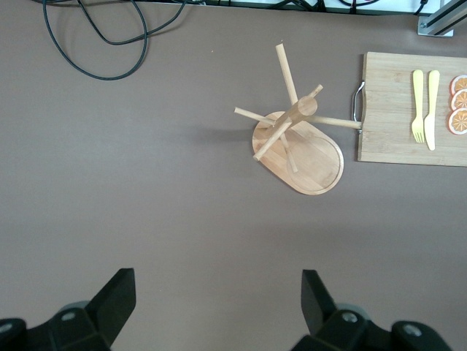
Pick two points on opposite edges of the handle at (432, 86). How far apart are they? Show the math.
Real size ≈ 9.5 cm
Opposite edges: (429, 113), (435, 70)
Size in the image = sqrt((435 - 429)^2 + (113 - 70)^2) = 43 px
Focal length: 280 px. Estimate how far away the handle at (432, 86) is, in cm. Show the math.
Depth = focal length * real size / size in the image = 280 * 9.5 / 43 = 61.9 cm
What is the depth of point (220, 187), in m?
0.63
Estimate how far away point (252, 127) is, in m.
0.63
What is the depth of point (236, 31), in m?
0.62
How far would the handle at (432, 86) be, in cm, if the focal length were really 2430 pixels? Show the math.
Depth = focal length * real size / size in the image = 2430 * 9.5 / 43 = 536.9 cm
